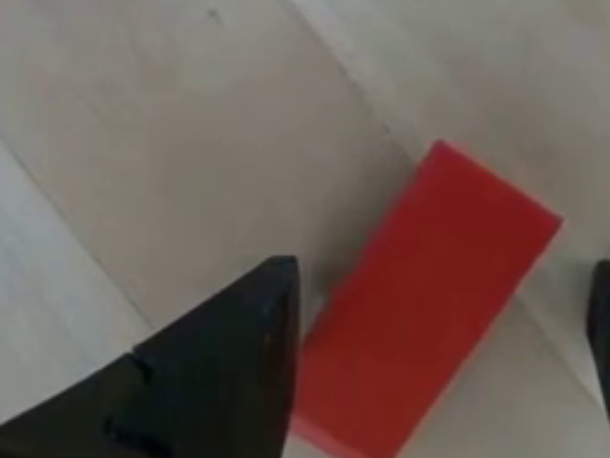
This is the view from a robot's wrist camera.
What's the span of the small red block along its longest direction? Round it.
5 centimetres
How wide does the hand have to open to take the small red block? Round it.
2 centimetres
